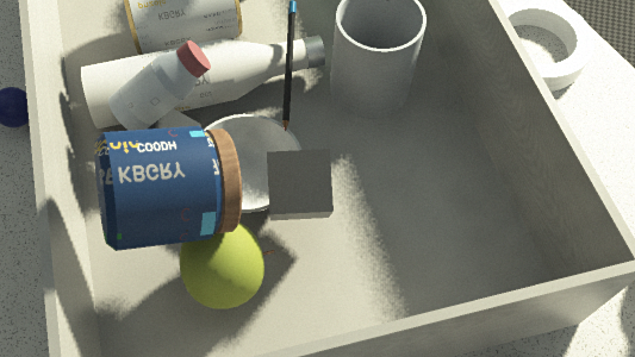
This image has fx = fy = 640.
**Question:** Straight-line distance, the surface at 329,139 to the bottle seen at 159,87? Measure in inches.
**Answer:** approx. 6.9 inches

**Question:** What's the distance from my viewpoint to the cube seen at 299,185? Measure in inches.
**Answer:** approx. 20.1 inches

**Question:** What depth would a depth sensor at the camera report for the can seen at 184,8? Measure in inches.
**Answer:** approx. 24.7 inches

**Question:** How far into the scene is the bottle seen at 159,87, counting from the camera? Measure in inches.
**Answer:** approx. 21.4 inches

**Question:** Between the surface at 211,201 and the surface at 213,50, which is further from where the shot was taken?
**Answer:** the surface at 213,50

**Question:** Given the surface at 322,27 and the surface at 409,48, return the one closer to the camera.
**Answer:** the surface at 409,48

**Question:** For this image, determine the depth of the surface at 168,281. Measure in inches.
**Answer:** approx. 21.6 inches

